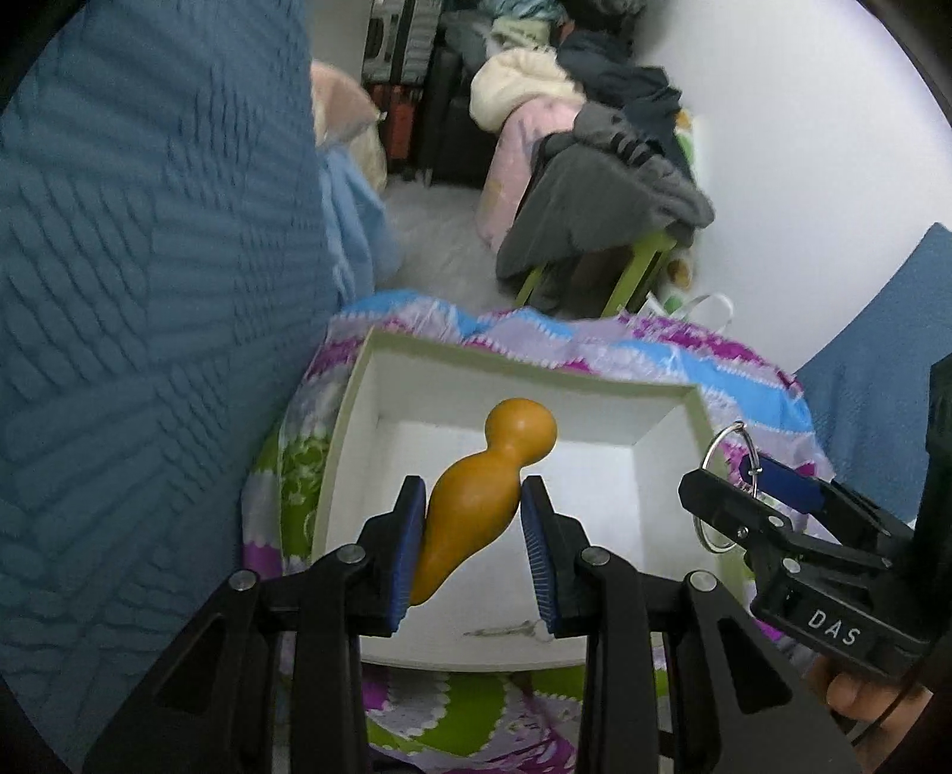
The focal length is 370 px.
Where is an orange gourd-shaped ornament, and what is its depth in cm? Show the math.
Location: (474, 501)
Opposite edges: (440, 476), (505, 527)
Size in the image = √((505 - 440)² + (527 - 476)²) = 83 px
True size ≈ 2.6 cm
Distance from the camera = focal length · true size / size in the image = 370 · 2.6 / 83 = 11.6 cm
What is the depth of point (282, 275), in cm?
18.8
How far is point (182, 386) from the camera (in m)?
0.104
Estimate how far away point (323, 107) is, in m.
0.229
